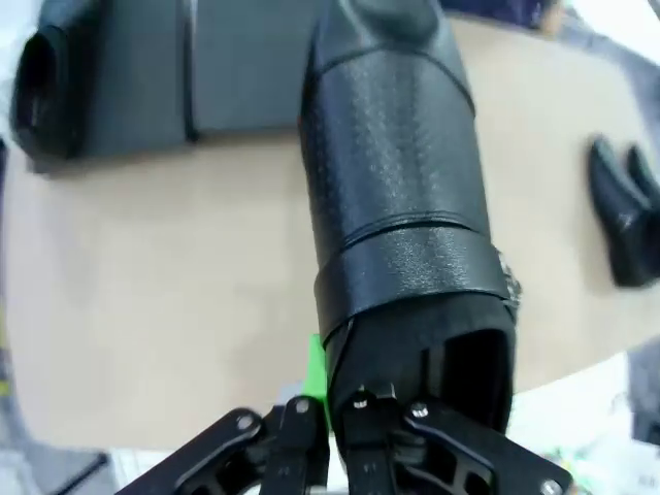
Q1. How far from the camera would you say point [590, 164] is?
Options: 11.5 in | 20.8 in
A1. 20.8 in

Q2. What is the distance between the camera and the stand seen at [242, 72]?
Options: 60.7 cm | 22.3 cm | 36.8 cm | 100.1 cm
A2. 36.8 cm

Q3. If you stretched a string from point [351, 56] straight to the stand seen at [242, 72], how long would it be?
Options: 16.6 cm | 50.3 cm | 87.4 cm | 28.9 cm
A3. 28.9 cm

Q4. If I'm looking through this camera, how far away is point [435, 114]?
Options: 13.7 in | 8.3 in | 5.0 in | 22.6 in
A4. 5.0 in

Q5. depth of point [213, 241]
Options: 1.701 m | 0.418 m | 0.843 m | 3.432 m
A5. 0.418 m

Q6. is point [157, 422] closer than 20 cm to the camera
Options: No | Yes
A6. No

